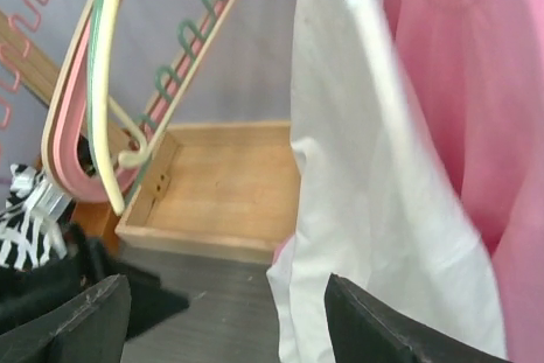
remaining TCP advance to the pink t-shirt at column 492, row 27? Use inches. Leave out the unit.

5.6

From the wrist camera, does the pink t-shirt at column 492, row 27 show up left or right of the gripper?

right

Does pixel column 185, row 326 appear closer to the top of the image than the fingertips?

no

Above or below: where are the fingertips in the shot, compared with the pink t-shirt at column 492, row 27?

below

